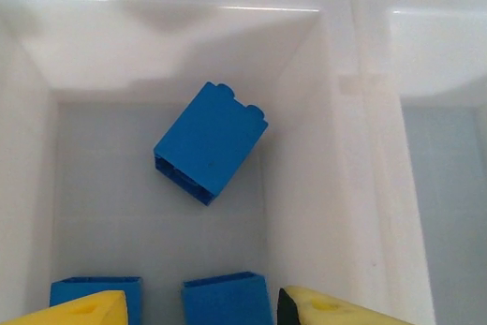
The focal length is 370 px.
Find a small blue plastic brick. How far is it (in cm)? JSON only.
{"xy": [204, 147], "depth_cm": 14.7}
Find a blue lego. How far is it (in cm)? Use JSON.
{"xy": [66, 289], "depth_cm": 13.2}
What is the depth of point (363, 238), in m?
0.100
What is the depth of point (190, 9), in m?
0.115
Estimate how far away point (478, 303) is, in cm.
17.7
